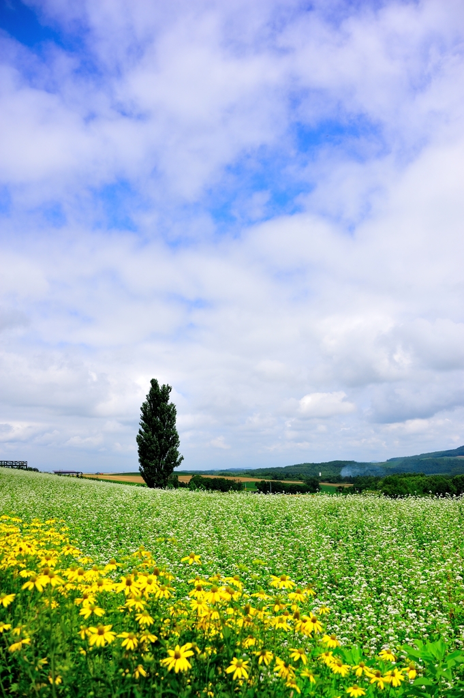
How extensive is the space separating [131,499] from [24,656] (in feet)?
48.7

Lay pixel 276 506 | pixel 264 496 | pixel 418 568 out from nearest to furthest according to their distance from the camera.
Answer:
pixel 418 568 → pixel 276 506 → pixel 264 496

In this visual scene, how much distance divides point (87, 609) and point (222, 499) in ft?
47.6

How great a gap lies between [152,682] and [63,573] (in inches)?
60.3

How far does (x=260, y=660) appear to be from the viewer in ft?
10.2

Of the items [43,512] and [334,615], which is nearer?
[334,615]

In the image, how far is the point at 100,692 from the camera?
9.36ft

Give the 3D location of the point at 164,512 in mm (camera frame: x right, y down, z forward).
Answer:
(-2156, 5238, 14141)

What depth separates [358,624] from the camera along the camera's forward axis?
6.80m

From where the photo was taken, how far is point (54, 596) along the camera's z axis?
407cm

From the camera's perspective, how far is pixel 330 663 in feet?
11.4

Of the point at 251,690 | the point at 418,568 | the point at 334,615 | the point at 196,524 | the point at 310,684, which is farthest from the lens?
the point at 196,524

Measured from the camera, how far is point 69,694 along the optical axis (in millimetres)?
3047

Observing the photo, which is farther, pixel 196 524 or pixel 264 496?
pixel 264 496

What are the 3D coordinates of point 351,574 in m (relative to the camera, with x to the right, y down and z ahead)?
(2.39, 4.52, 8.88)

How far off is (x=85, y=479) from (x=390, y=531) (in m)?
26.7

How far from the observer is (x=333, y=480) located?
36812 mm

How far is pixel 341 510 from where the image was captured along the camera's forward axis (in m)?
14.2

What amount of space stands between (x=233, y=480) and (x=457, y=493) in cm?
1397

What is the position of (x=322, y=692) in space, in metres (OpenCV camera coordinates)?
(0.74, 2.82, 3.63)

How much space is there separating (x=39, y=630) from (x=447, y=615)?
6.61 metres

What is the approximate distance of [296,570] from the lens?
29.6 feet
